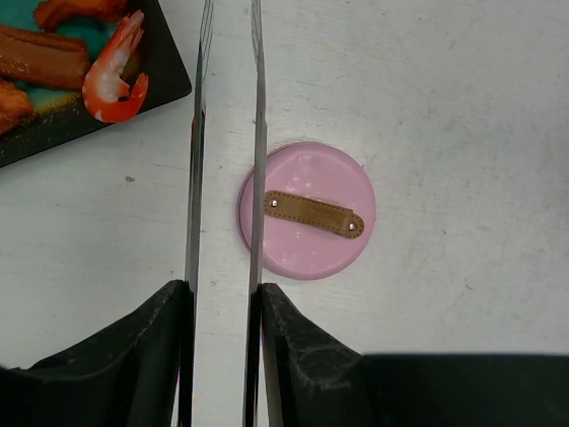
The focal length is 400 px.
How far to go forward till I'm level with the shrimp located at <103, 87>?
16.7 cm.
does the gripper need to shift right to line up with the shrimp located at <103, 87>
No.
